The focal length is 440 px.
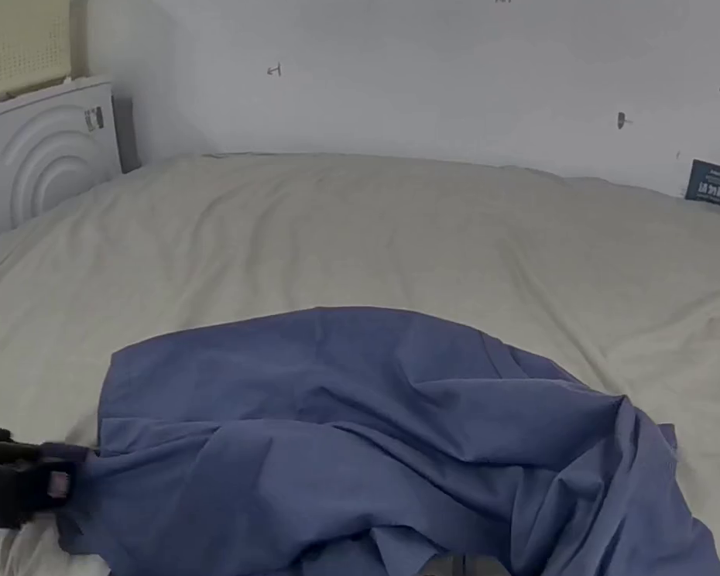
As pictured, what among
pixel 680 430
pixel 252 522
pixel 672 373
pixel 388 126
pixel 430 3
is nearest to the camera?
pixel 252 522

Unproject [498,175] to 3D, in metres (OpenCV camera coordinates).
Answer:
(0.306, -0.267, 0.967)

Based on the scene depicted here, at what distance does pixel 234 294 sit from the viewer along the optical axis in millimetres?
487

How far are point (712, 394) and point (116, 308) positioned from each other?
63.6 cm

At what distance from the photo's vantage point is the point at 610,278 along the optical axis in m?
0.480

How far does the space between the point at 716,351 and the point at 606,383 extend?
5.97 inches

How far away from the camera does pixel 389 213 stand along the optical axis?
70.3 cm

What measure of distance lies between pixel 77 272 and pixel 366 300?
47.3 centimetres

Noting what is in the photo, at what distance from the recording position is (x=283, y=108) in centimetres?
128.6

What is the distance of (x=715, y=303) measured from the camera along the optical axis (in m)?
0.418

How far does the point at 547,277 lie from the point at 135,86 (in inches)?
63.63

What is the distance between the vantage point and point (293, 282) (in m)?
0.503

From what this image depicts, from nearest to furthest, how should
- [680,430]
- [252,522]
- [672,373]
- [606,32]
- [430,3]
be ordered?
[252,522] → [680,430] → [672,373] → [606,32] → [430,3]

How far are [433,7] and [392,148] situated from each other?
1.348 feet

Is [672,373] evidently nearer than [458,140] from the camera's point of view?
Yes

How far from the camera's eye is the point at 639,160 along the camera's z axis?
985 millimetres

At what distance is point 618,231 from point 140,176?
46.95 inches

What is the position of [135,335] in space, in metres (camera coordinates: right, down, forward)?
(-0.240, 0.041, 0.436)

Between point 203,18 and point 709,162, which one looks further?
point 203,18

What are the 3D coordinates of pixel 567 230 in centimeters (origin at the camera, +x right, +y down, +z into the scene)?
(31.5, -9.8, 62.7)

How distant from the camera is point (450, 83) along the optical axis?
3.589 ft

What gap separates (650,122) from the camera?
93.3cm
